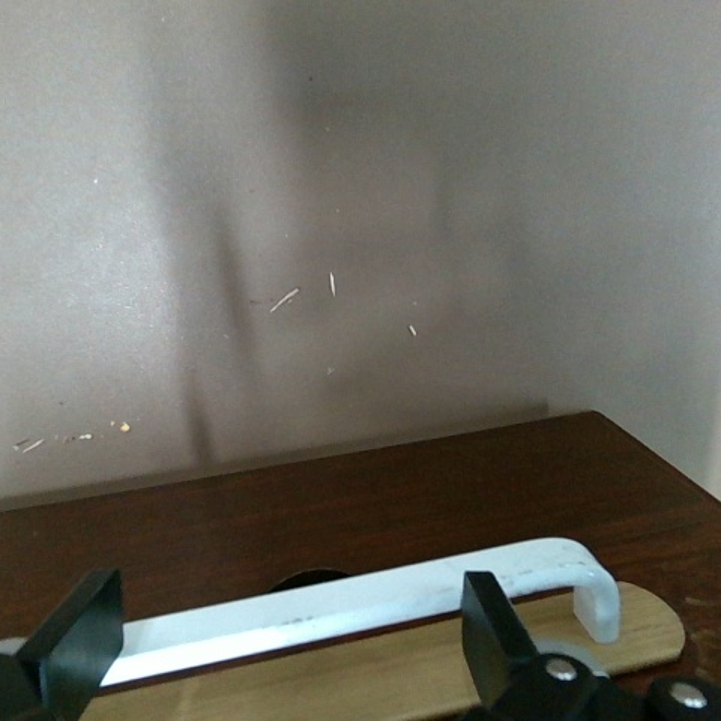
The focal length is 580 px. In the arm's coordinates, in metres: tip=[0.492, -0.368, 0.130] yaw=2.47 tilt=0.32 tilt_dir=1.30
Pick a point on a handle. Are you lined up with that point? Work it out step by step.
Handle: at (355, 601)
Where the gripper would land: (292, 587)
Offset right in the image ≈ 0.016 m
Offset up in the image ≈ 0.001 m
Image right, in the arm's axes = (cos(yaw), sin(yaw)) = (cos(2.47), sin(2.47)) = (-0.783, 0.622)
Image up, in the arm's axes = (-sin(yaw), cos(yaw)) = (-0.622, -0.783)
Move = offset right × image right + offset up × image up = 0.016 × (-0.783, 0.622) + 0.001 × (-0.622, -0.783) = (-0.013, 0.009) m
New position = tip + move = (0.492, -0.368) + (-0.013, 0.009) = (0.479, -0.359) m
Distance to move = √((-0.013)² + 0.009²) = 0.016 m
Lined up (within 0.02 m)? 0.016 < 0.02, so yes
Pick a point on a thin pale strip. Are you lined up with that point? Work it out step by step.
Thin pale strip: at (445, 667)
Where the gripper would land: (292, 587)
Offset right in the image ≈ 0.043 m
Offset up in the image ≈ -0.026 m
Image right, in the arm's axes = (cos(yaw), sin(yaw)) = (cos(2.47), sin(2.47)) = (-0.783, 0.622)
Image up, in the arm's axes = (-sin(yaw), cos(yaw)) = (-0.622, -0.783)
Move = offset right × image right + offset up × image up = 0.043 × (-0.783, 0.622) + (-0.026) × (-0.622, -0.783) = (-0.017, 0.047) m
New position = tip + move = (0.492, -0.368) + (-0.017, 0.047) = (0.475, -0.321) m
Distance to move = √((-0.017)² + 0.047²) = 0.050 m
Lined up (within 0.02 m)? 0.050 ≥ 0.02, so no
